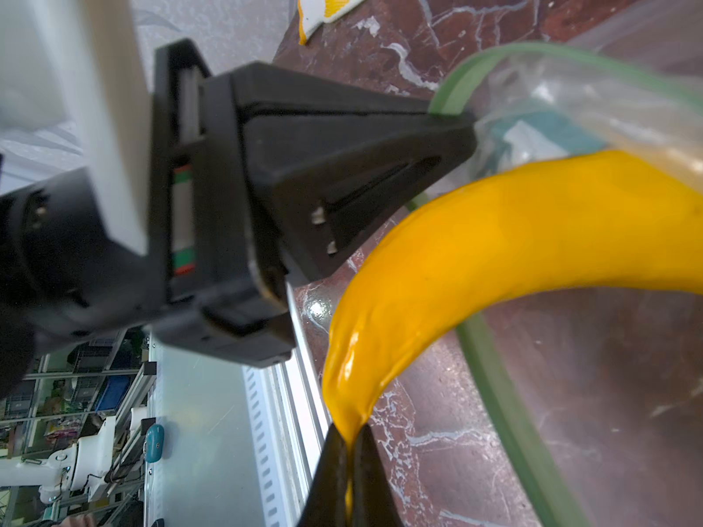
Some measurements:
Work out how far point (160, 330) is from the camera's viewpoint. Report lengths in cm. 6.4 centimetres
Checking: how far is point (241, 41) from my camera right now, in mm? 512 millimetres
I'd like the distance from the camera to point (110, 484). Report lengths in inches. 27.5 inches
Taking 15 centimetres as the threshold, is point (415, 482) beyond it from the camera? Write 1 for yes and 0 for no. 1
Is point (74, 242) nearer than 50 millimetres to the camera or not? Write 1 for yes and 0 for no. 0
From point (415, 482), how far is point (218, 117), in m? 0.221 metres
